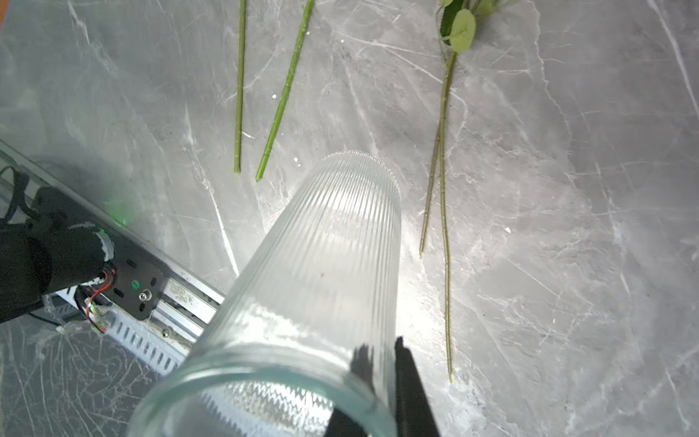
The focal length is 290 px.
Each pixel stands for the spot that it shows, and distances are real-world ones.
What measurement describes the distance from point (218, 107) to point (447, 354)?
1.202 ft

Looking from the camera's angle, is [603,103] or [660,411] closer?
[603,103]

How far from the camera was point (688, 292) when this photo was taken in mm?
255

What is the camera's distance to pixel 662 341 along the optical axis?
26.6 cm

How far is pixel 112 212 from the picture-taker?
1.282 ft

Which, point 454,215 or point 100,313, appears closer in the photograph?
point 454,215

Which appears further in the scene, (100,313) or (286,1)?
(100,313)

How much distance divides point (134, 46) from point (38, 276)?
0.249m

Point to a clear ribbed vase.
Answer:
(317, 263)

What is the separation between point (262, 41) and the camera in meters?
0.321

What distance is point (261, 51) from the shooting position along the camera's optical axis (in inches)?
12.69

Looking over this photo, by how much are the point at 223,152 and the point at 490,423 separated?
413 mm

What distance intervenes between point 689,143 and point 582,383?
0.246 meters

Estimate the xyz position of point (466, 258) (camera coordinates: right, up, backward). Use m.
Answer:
(0.126, -0.039, -0.299)

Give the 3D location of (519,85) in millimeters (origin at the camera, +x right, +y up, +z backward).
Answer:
(171, 125, -267)

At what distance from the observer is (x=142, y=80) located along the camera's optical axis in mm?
360

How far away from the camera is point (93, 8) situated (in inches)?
14.28

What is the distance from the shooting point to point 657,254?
10.11 inches
